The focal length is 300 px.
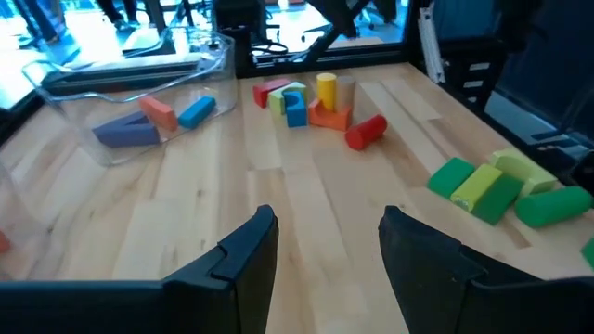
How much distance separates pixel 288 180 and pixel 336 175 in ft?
0.197

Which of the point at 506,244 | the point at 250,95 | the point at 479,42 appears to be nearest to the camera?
the point at 506,244

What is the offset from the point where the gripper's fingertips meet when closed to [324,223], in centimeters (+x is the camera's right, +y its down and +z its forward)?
(1.6, 3.7, 20.7)

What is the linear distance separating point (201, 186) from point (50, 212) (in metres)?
0.169

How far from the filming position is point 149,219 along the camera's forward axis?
326mm

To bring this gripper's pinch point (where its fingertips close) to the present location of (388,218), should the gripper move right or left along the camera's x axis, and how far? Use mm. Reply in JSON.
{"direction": "right", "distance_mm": 18}

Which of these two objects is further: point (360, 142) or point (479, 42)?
point (479, 42)

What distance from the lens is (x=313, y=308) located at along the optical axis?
0.248 meters

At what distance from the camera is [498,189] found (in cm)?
32.7

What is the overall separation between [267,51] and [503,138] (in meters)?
0.462

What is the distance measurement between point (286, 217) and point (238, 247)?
253 millimetres

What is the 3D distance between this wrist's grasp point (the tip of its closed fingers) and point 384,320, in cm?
17.4

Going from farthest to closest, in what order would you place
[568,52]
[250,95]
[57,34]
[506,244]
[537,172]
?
[57,34] → [568,52] → [250,95] → [537,172] → [506,244]

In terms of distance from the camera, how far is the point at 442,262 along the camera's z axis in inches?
2.63

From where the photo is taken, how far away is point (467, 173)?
0.349 metres

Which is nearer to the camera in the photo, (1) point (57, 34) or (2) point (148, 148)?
(2) point (148, 148)

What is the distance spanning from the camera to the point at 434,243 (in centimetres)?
7.5

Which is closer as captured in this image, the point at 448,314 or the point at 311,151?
the point at 448,314

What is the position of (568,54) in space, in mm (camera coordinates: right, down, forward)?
(1627, -702, 1803)

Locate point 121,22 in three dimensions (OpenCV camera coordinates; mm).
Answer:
(-2106, -1736, 3502)

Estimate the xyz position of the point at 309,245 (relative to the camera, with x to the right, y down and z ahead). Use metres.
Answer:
(0.009, 0.074, 0.296)

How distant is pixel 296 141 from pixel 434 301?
1.220 ft

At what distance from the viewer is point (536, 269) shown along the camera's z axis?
26.8cm

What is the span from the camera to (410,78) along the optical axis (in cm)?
58.7

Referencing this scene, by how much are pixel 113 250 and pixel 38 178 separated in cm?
18.9

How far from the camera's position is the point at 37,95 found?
53.7 cm

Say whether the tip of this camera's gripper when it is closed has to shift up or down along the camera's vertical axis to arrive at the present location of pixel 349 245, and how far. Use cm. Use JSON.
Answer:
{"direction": "down", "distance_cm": 5.5}
